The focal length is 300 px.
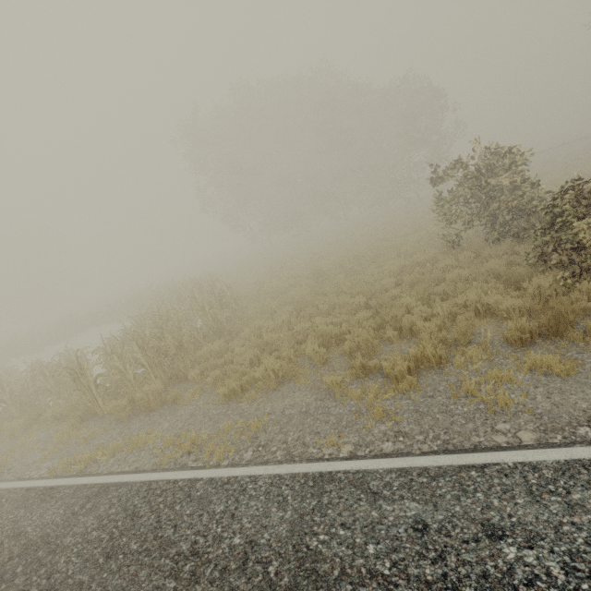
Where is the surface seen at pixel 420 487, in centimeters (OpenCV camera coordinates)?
(145, 223, 343)

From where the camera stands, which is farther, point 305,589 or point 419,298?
point 419,298

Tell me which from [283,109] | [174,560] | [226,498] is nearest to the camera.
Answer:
[174,560]

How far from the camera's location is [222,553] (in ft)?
11.2

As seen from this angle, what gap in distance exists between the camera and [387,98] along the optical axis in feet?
92.9

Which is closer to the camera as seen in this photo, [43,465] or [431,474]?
[431,474]

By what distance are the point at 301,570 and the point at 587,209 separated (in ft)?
26.4

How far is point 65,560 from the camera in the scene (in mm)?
4012

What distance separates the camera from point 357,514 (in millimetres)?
3348

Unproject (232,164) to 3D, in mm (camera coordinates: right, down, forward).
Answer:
(-6184, -12775, 28891)

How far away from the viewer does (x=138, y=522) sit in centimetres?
425

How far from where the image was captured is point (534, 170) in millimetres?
25828

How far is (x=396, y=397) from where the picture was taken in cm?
522

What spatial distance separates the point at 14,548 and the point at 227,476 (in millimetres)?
3441

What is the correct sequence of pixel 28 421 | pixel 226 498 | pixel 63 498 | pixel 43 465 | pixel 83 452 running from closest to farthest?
pixel 226 498 < pixel 63 498 < pixel 83 452 < pixel 43 465 < pixel 28 421

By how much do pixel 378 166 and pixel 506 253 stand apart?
2306 centimetres

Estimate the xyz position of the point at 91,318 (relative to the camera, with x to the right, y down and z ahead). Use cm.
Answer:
(-1806, 201, 2620)

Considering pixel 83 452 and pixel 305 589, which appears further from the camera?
pixel 83 452

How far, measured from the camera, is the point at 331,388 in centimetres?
610

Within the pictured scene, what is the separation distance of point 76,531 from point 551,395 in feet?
23.9

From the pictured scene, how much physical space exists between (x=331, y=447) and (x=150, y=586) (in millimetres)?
2699

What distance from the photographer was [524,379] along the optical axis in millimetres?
4672
